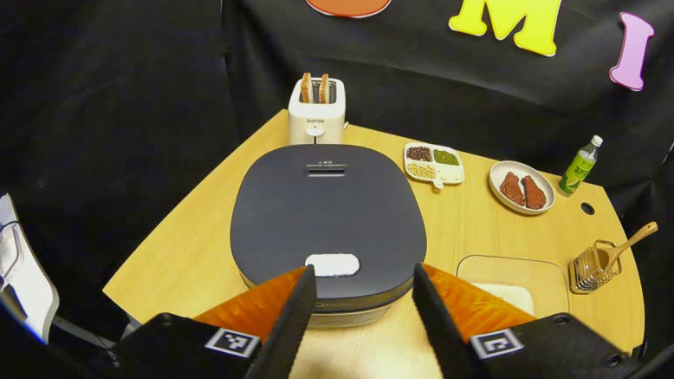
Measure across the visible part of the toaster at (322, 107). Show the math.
Real span ≈ 11.3 cm
Opposite edges: (288, 109), (345, 107)
Span in pixels = √((345 − 288)² + (109 − 107)²) = 57 px
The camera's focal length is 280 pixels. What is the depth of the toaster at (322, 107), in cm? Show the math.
Distance from the camera = focal length × real span ÷ span in pixels = 280 × 11.3 ÷ 57 = 55.5 cm
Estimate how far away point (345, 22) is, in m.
0.710
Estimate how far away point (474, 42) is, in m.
0.681
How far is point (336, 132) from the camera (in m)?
0.544
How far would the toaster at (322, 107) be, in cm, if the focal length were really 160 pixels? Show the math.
Distance from the camera = focal length × real span ÷ span in pixels = 160 × 11.3 ÷ 57 = 31.7 cm
